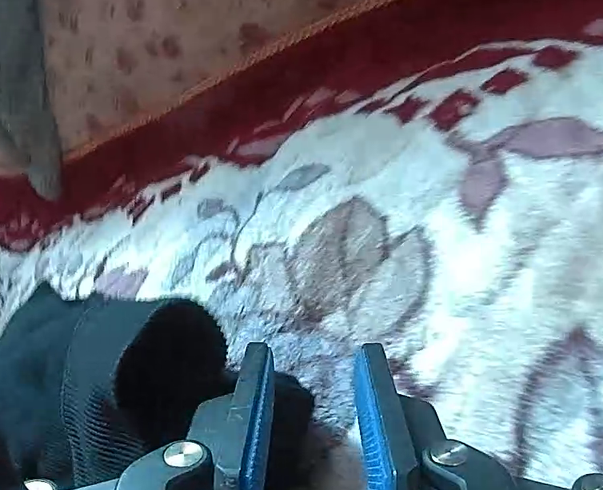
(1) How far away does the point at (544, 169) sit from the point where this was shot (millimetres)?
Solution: 172mm
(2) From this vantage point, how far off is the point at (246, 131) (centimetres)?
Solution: 37.8cm
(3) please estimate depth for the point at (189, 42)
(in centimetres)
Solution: 41.5cm
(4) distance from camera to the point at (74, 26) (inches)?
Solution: 18.8in
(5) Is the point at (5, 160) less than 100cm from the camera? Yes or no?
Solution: Yes
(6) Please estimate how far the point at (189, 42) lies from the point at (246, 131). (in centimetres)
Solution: 11.8cm
